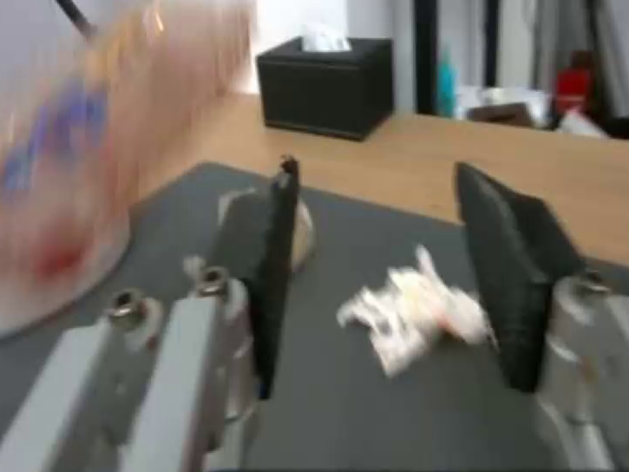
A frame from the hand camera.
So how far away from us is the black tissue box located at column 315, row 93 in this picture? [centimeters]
Approximately 67.3 cm
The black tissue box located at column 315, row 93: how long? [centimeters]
Approximately 22.6 cm
